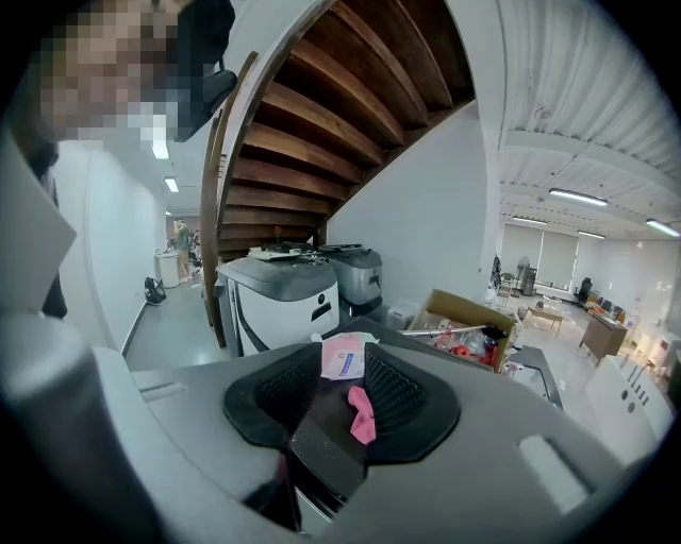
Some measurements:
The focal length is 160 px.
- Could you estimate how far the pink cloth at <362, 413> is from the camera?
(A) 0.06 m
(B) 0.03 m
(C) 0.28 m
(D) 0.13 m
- (C)
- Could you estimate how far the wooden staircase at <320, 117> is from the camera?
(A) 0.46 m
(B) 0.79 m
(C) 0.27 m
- (B)
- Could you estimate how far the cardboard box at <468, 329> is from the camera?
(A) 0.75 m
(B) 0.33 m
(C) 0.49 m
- (A)
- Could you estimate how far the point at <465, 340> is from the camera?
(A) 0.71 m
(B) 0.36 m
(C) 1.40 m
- (A)
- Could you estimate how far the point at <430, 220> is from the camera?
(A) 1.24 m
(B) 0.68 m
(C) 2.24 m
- (A)
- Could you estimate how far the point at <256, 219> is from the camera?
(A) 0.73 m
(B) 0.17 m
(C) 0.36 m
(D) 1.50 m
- (D)
